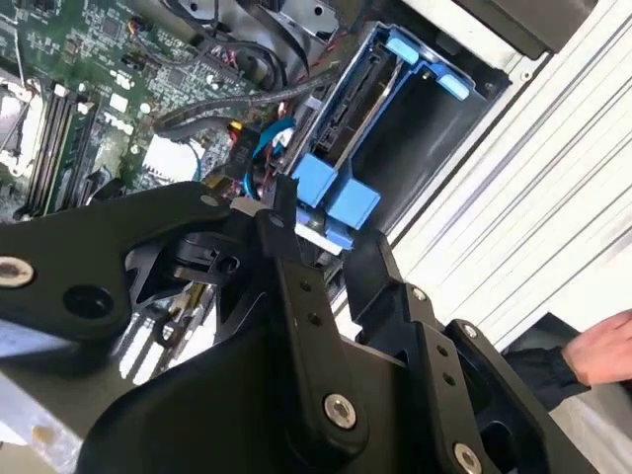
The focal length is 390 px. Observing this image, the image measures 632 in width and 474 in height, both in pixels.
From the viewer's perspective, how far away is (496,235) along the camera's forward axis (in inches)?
15.95

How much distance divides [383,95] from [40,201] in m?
0.354

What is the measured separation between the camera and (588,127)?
34.6cm

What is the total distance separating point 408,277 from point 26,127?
40.4 centimetres

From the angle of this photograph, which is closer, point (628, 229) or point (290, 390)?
point (290, 390)

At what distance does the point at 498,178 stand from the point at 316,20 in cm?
23.8

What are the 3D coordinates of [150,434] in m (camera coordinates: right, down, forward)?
(-0.024, 0.029, 0.056)

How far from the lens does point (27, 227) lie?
7.1cm

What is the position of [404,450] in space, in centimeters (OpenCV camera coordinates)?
(1.7, 4.1, 7.3)

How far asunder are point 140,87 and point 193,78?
4.7cm

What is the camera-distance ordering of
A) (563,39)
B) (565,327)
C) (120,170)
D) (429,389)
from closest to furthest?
(429,389) → (563,39) → (120,170) → (565,327)

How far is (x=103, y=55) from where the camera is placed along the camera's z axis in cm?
32.0

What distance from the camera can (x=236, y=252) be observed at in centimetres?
11.0

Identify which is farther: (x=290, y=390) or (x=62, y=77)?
(x=62, y=77)

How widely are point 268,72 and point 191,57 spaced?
0.064 m

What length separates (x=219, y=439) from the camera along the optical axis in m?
0.060

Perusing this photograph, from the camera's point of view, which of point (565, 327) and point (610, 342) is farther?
point (565, 327)

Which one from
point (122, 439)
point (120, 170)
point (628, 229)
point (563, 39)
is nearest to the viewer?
point (122, 439)

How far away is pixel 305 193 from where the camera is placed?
8.86 inches

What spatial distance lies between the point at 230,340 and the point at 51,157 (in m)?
0.360

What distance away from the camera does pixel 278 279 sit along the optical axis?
89 millimetres

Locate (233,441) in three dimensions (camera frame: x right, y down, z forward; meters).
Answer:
(-0.013, 0.033, 0.061)

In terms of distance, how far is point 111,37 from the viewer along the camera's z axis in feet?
1.027
